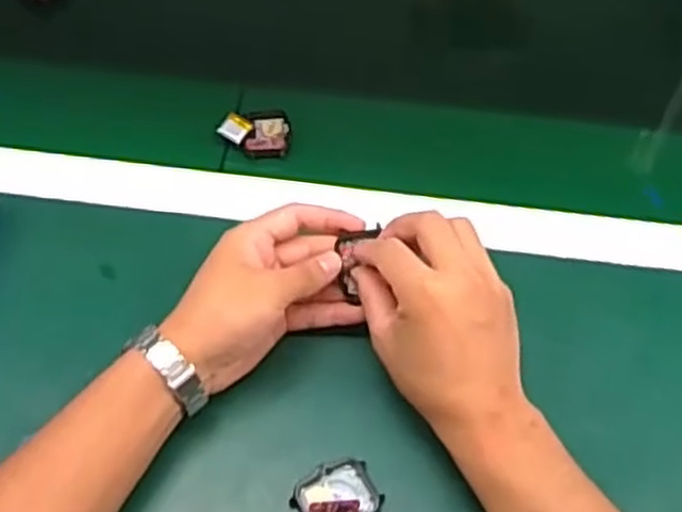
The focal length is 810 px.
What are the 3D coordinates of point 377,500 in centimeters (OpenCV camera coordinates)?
(2.1, 13.9, 46.1)

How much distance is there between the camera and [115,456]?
432mm

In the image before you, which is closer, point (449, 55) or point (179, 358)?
point (179, 358)

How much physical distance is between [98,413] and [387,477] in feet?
0.548

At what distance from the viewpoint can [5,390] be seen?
51.5 cm

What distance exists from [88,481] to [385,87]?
1073 millimetres

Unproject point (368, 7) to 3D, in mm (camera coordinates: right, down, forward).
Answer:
(46, -412, 1341)

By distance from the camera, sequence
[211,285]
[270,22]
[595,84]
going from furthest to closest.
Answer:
[270,22]
[595,84]
[211,285]

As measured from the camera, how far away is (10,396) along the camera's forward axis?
51.5 centimetres

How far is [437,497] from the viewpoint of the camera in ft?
1.520

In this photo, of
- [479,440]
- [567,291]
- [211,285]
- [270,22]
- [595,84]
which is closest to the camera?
[479,440]

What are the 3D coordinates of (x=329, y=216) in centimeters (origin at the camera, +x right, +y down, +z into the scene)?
(-0.7, -2.4, 50.2)

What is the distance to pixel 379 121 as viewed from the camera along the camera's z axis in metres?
1.414

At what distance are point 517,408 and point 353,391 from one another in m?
0.109

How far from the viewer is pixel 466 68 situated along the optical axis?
1320 millimetres

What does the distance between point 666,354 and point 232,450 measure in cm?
27.6

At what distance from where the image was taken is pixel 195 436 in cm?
48.0

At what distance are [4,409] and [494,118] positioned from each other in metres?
0.993

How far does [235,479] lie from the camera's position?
1.547ft

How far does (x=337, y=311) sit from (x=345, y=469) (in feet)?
0.320

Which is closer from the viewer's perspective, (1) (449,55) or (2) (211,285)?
(2) (211,285)

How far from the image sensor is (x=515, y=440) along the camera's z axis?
426 millimetres

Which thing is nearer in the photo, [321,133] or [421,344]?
[421,344]
